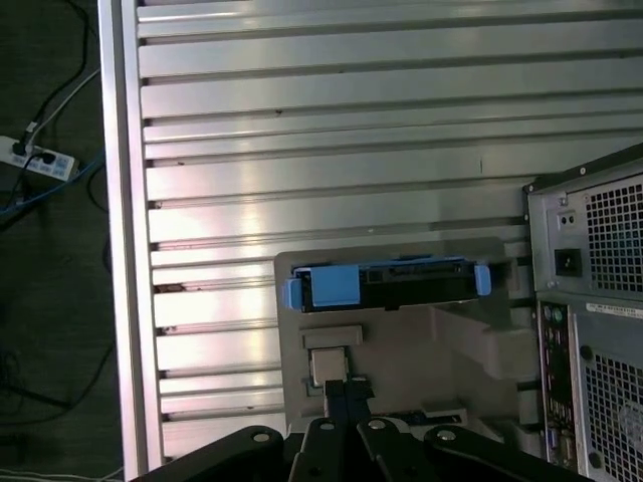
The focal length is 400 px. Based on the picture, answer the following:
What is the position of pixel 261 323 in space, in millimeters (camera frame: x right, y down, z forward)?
(-54, 74, 375)

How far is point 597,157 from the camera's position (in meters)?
0.390

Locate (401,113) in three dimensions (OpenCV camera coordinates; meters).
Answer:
(0.080, -0.128, 0.387)

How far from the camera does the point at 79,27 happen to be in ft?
4.060

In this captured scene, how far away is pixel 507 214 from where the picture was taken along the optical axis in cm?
38.5

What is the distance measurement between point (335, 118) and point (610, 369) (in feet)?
0.999

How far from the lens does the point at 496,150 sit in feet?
1.270

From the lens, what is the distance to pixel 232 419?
372mm

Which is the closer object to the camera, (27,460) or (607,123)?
(607,123)

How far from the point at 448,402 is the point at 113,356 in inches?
44.12

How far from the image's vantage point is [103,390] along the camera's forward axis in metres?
1.184

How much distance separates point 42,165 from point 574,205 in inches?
53.69

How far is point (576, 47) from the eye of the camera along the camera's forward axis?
39.3 centimetres

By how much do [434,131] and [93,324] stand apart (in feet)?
3.868

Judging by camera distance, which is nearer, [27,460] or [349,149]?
[349,149]

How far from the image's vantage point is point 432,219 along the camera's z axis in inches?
15.08

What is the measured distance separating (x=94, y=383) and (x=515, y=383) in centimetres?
121.4

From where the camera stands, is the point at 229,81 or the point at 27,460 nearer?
the point at 229,81

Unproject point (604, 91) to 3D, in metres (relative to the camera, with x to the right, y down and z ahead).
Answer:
(0.285, -0.154, 0.394)

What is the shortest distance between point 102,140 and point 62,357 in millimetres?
671

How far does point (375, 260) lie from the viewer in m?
0.373
